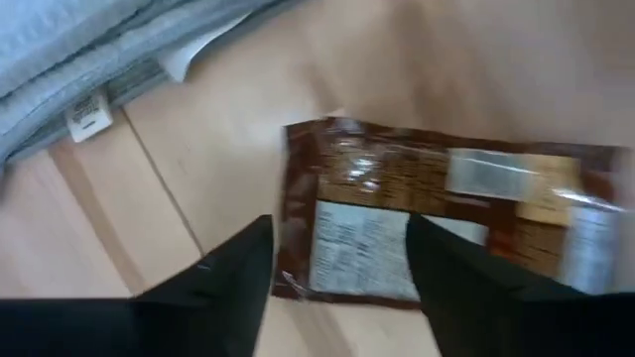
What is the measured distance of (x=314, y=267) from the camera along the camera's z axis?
13.0 cm

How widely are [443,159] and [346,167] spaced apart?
0.119ft

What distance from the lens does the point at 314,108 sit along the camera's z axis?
133 millimetres

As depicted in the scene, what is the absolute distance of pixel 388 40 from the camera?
126 millimetres

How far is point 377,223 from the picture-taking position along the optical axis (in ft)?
0.407

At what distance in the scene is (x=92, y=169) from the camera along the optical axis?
149 mm

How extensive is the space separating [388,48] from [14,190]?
0.187m

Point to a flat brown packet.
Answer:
(436, 218)

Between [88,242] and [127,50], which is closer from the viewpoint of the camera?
[127,50]

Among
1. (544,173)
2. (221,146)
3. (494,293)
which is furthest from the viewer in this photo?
(221,146)

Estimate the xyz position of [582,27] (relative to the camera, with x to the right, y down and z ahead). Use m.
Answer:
(0.098, -0.055, 0.117)

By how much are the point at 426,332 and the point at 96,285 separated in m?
0.161

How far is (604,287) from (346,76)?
0.127 metres

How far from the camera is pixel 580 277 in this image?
117 mm

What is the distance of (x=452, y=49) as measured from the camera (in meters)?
0.124

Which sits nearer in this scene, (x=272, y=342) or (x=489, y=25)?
(x=489, y=25)

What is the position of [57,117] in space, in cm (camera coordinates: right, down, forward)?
(-11.1, -2.5, 13.7)

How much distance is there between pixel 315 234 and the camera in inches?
5.06
